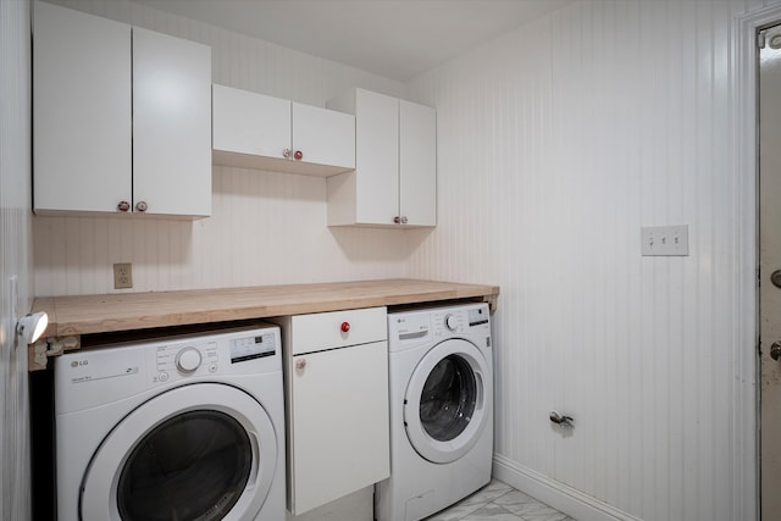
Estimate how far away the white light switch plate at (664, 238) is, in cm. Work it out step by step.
Opposite edges: (640, 241), (688, 240)
True span ~ 18.8 cm
Apparent span = sqrt((688 - 640)**2 + (241 - 240)**2) = 48 px
Focal length ~ 410 px
Distance from the camera = focal length * true span / apparent span = 410 * 18.8 / 48 = 160.6 cm
